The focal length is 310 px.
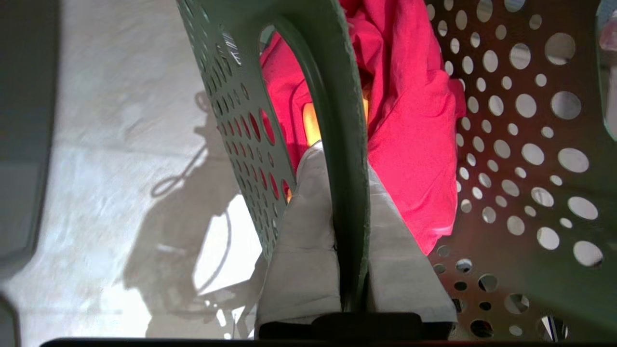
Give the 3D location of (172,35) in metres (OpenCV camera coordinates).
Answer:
(-0.205, -0.213, 0.480)

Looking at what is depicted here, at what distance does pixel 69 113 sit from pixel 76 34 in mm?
113

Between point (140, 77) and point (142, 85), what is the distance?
0.040 ft

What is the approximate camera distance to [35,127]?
0.426 meters

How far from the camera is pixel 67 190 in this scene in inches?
18.05

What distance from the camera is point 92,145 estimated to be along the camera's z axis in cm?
47.0

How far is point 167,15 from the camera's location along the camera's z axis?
43.7 cm

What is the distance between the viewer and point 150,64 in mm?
489

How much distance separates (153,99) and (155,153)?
3.31 inches

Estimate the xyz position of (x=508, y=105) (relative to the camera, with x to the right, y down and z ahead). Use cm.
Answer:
(14.9, -5.0, 22.7)

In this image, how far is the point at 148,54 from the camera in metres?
0.484

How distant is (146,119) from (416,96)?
0.415 m

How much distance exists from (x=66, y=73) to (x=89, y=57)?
0.038 metres

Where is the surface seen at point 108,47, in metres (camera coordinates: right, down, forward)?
(-0.275, -0.176, 0.435)

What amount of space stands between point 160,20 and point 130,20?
3.8 cm

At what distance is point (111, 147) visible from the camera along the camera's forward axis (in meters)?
0.475

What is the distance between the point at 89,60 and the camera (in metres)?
0.435

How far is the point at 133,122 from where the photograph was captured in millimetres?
482
